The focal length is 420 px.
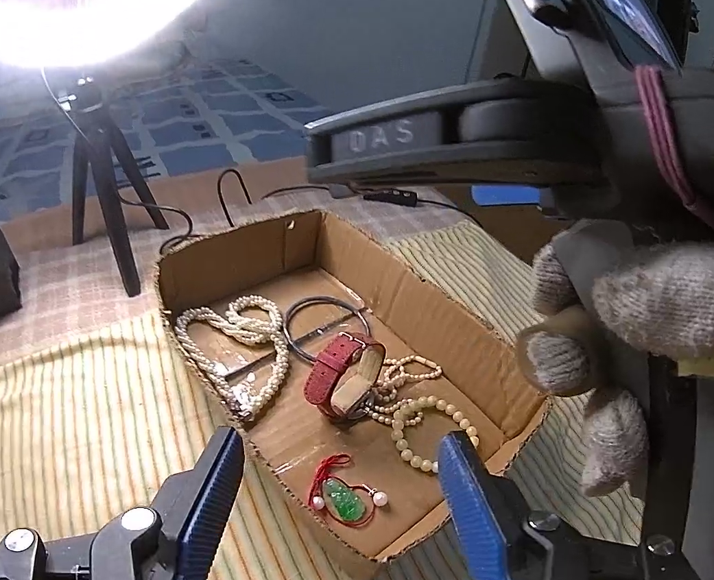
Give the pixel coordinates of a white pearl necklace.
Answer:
[241,343]

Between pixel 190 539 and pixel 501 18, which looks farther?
pixel 501 18

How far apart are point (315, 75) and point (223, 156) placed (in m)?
1.224

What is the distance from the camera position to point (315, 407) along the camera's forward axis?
28.5 cm

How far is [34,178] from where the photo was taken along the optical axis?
52.3 centimetres

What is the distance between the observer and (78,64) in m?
0.250

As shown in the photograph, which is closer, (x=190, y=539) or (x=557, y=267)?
(x=190, y=539)

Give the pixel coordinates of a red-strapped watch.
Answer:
[347, 378]

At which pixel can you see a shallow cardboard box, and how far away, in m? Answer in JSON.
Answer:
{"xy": [405, 295], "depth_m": 0.336}

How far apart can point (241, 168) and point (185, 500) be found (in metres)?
0.545

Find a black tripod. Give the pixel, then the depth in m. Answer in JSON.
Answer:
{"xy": [107, 199], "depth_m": 0.326}

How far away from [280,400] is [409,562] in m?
0.141

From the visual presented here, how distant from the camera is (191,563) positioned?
64 millimetres

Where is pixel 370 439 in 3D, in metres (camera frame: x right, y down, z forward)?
(0.009, 0.099, 0.269)

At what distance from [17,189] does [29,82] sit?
1.580 feet

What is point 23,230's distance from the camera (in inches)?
15.72

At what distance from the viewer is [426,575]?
0.208 meters

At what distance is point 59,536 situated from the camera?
0.178 meters

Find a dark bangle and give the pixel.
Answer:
(326, 326)

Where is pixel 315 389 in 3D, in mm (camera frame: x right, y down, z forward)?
(-25, 60, 251)

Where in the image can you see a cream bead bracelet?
(429, 432)

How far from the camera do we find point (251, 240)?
0.350 meters

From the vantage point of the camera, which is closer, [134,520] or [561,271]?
[134,520]
